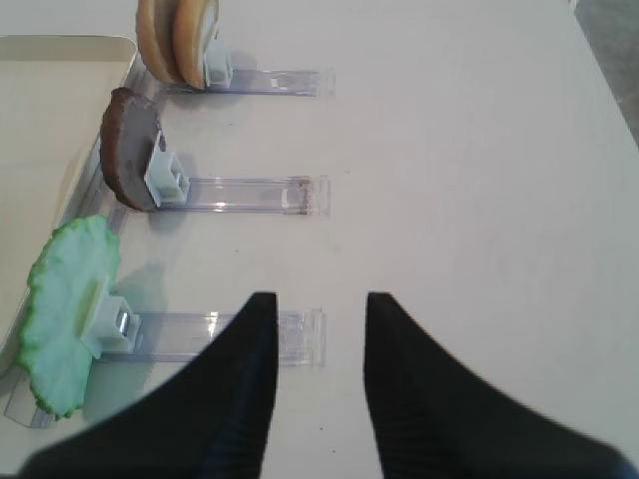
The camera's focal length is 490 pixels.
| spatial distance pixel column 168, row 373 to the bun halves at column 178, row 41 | 0.276 meters. |
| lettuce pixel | column 65, row 314 |
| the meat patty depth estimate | 0.340 meters. |
